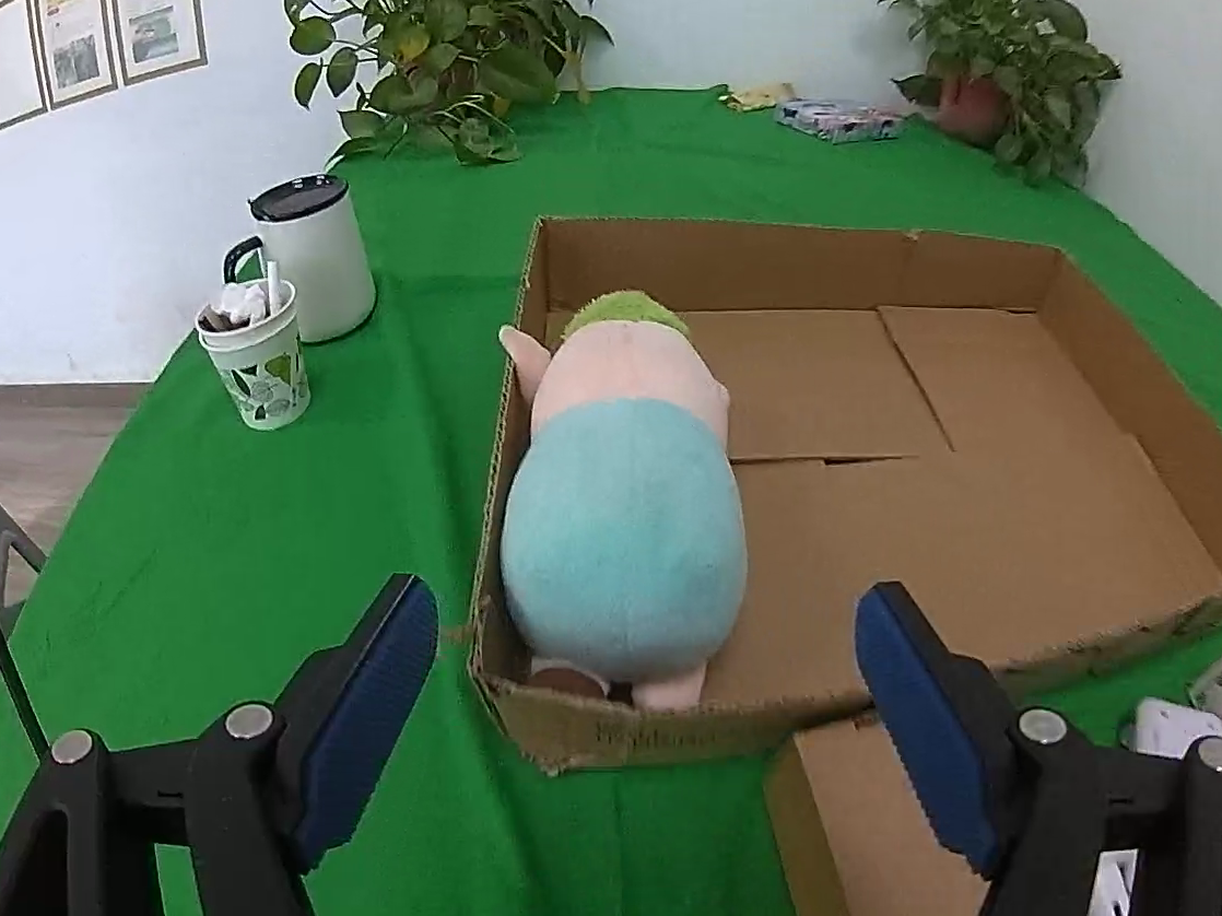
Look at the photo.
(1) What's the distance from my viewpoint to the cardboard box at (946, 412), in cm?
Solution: Estimated at 43.0 centimeters.
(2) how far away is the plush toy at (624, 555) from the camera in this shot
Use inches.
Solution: 8.5 inches, roughly.
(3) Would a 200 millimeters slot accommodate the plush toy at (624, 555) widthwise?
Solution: yes
